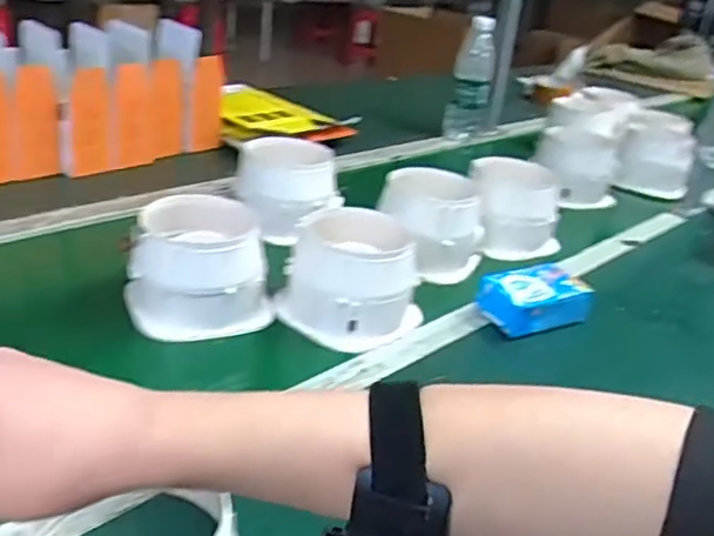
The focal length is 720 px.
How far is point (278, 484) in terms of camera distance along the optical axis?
27.5 cm

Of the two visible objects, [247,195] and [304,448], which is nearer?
[304,448]

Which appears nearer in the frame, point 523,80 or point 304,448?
point 304,448

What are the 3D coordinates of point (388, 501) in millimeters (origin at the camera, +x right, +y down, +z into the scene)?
(12, 86, 265)

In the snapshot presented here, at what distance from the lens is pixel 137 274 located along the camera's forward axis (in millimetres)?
674

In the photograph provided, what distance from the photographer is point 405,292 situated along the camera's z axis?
0.729 metres

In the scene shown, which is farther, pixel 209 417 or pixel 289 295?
pixel 289 295

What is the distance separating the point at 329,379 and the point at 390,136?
5.191 ft

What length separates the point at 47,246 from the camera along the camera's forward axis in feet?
3.282

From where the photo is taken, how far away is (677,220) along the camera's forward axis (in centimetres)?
111.2

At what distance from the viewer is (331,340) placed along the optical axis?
70.5cm

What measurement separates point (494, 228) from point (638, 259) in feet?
0.695

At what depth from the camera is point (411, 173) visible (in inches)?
34.31

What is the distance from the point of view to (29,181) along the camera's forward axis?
3.114ft

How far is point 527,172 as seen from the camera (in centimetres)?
94.3

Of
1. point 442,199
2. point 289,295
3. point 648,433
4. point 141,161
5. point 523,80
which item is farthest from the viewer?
point 523,80

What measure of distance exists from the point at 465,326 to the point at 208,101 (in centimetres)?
55.0

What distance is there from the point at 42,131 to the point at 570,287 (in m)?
0.679

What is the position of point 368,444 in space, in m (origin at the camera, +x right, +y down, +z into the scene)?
(0.004, 0.066, 0.266)

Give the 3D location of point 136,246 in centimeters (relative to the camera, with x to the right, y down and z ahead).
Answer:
(-20.6, -2.0, 66.9)

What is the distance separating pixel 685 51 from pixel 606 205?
1.322 m

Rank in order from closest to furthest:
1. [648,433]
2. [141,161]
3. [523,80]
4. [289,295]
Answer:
[648,433]
[289,295]
[141,161]
[523,80]

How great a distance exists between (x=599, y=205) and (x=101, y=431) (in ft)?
3.417
